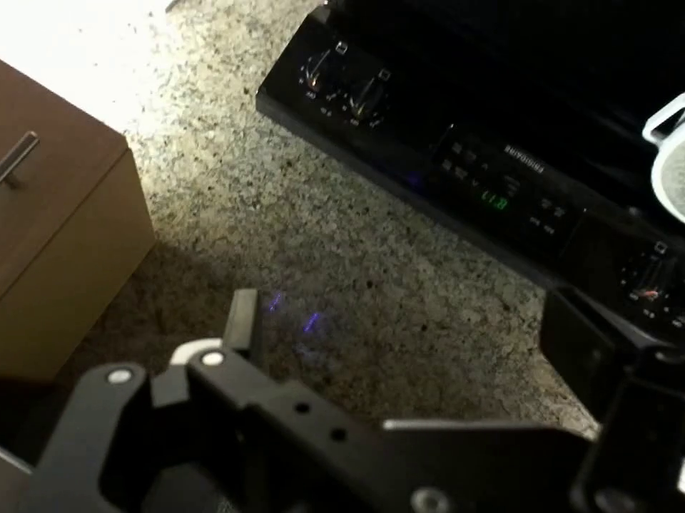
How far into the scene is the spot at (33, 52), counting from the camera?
30.4 inches.
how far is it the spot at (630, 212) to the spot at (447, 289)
11.2 inches.
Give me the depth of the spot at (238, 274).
30.2 inches.
